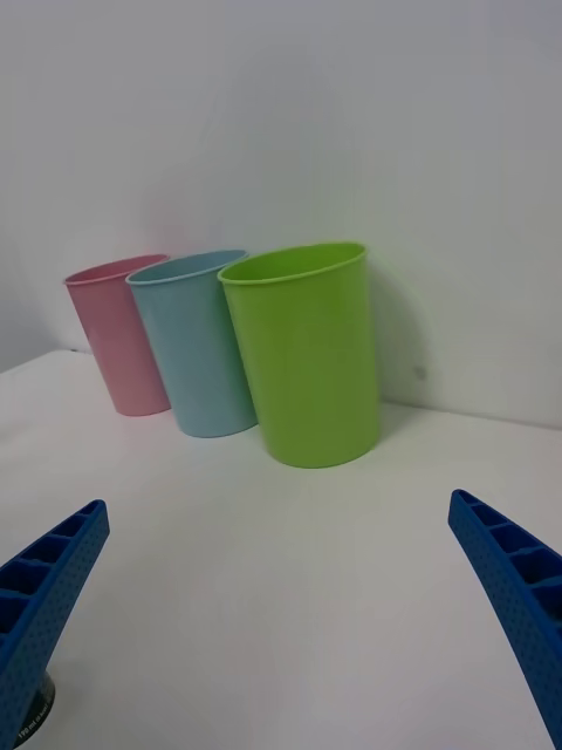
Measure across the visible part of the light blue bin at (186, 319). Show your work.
True size ≈ 26.8 cm
Edges: (184, 256), (216, 436)
Size in the image = √((216 − 184)² + (436 − 256)²) = 183 px
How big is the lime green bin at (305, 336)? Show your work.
True size ≈ 26.3 cm
Edges: (290, 249), (315, 466)
Size in the image = √((315 − 290)² + (466 − 249)²) = 218 px
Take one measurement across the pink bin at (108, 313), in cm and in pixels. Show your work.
True size ≈ 25.2 cm
Edges: (116, 262), (117, 411)
Size in the image = √((117 − 116)² + (411 − 262)²) = 149 px
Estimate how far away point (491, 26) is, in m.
0.392
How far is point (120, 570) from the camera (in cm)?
43.3
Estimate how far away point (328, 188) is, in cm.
54.6
